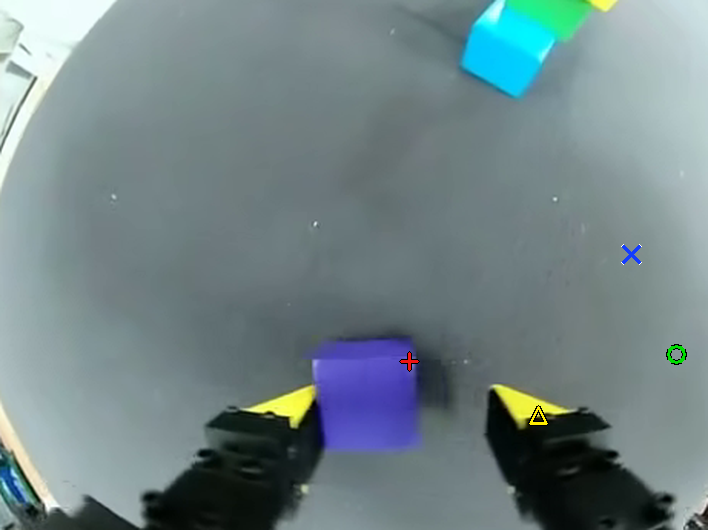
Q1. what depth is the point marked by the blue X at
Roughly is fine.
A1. About 0.11 m.

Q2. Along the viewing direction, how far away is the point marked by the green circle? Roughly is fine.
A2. 0.10 m from the camera.

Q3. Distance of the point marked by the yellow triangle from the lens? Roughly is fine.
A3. 0.07 m or so.

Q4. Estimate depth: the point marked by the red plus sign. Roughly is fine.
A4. Maybe 0.09 m.

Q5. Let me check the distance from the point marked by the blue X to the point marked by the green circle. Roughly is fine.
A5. Straight line: 0.07 m.

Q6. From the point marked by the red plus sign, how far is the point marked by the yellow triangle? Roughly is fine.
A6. It's about 0.04 m.

